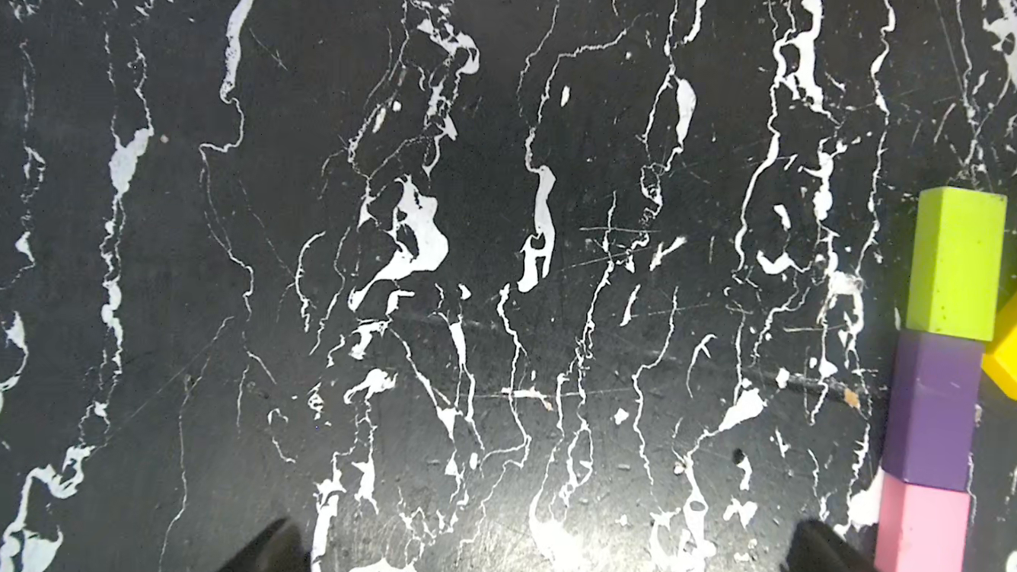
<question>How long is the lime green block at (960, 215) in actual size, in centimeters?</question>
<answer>6.0 cm.</answer>
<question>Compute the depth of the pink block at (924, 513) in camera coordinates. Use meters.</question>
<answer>0.217 m.</answer>
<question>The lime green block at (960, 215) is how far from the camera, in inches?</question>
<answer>8.7 in.</answer>
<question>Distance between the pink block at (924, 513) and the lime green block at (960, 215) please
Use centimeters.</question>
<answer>12.1 cm.</answer>
